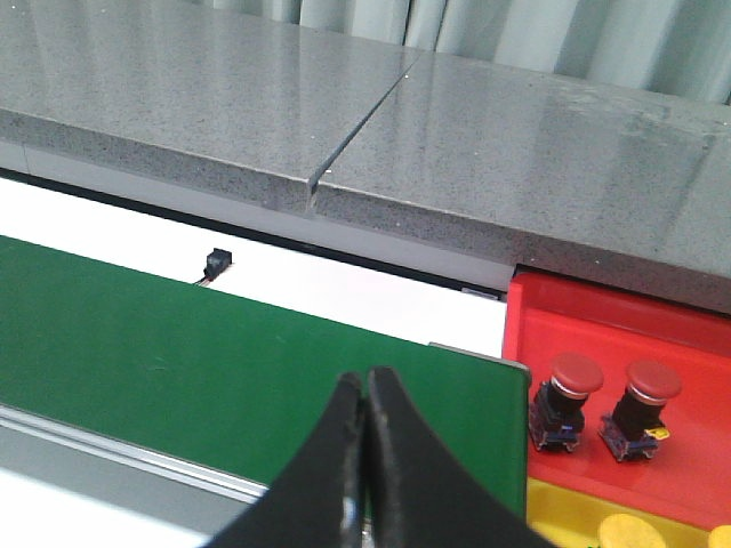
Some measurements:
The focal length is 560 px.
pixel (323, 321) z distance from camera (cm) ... 43.6
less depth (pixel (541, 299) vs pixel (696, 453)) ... pixel (696, 453)
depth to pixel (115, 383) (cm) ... 37.0
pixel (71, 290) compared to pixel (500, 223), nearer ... pixel (71, 290)
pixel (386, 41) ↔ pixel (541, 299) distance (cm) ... 71.1
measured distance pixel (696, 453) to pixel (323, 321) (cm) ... 31.9
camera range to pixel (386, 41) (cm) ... 110.4
